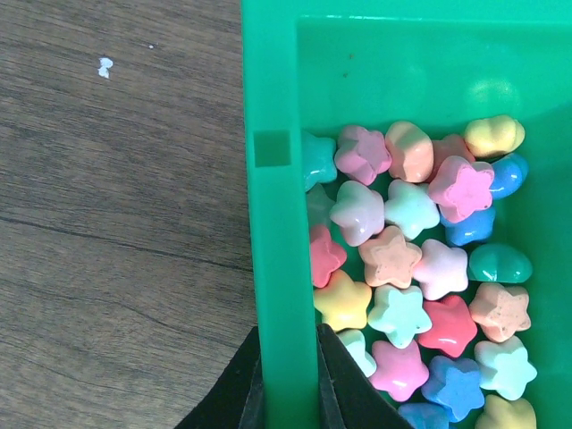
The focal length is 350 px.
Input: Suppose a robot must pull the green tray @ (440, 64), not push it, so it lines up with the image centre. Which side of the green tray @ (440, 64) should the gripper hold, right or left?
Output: Left.
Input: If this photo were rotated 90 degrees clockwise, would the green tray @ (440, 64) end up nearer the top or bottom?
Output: Bottom.
